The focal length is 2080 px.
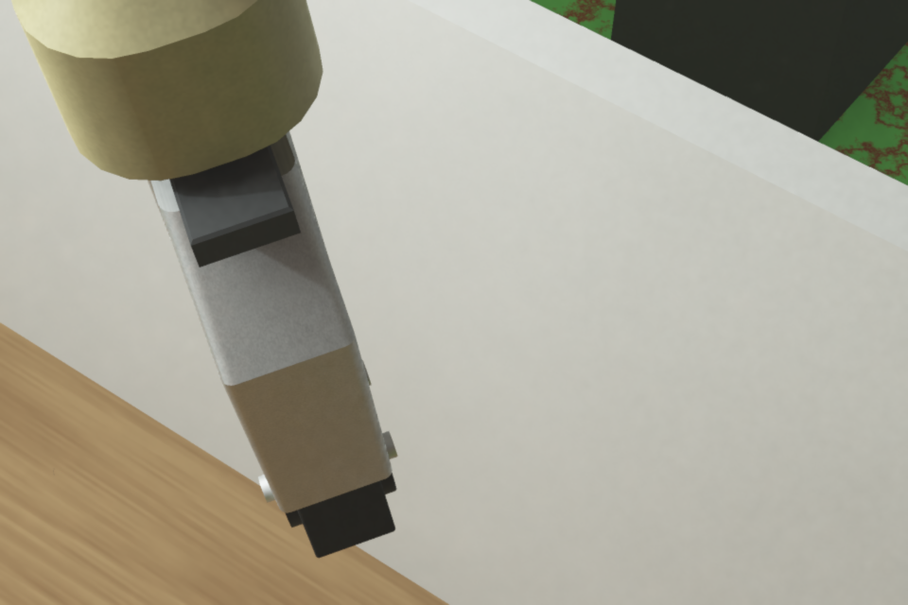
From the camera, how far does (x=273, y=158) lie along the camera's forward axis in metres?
0.279

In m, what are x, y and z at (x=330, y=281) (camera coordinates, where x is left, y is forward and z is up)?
(0.017, 0.287, 0.003)

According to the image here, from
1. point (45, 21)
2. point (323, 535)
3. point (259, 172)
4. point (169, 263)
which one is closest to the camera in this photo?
point (45, 21)

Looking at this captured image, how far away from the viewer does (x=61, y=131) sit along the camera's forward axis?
69.2 cm

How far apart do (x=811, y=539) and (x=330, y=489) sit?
27.5 cm

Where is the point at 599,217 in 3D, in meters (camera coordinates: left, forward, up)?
(-0.039, 0.554, 0.023)

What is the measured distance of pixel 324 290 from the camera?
0.942 feet

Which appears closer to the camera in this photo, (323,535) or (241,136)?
(241,136)

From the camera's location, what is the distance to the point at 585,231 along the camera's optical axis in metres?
0.561

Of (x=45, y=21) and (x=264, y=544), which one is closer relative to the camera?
(x=45, y=21)

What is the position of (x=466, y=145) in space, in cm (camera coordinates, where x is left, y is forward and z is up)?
(-0.3, 56.9, 4.3)

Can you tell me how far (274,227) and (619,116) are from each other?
0.262 metres

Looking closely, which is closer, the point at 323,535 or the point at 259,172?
the point at 259,172

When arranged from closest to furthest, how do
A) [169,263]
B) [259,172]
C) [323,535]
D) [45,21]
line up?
[45,21]
[259,172]
[323,535]
[169,263]

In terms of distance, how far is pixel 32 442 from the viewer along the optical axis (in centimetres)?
76.7

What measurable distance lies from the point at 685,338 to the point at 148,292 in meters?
0.232

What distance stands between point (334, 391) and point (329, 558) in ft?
1.458

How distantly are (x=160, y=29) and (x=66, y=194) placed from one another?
1.554 feet

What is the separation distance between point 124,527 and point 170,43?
510 mm

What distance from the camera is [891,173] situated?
1.877 m

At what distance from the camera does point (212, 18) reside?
9.95 inches

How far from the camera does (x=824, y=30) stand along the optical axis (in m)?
1.792

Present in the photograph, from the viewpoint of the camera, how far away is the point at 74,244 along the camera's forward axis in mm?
733
